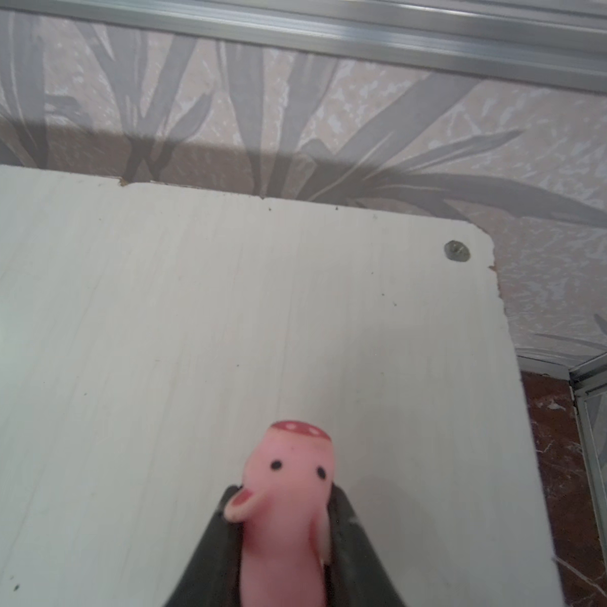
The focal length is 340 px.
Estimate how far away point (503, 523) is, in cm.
11.7
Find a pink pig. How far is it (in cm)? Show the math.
Position in the image: (279, 502)
Endpoints: (223, 511), (327, 516)
Size in pixels = √((327 - 223)² + (516 - 511)²) = 104 px
Actual size ≈ 2.5 cm
Depth = focal length × actual size / size in pixels = 340 × 2.5 / 104 = 8.2 cm
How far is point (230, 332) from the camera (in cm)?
14.8
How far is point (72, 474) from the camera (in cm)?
12.2
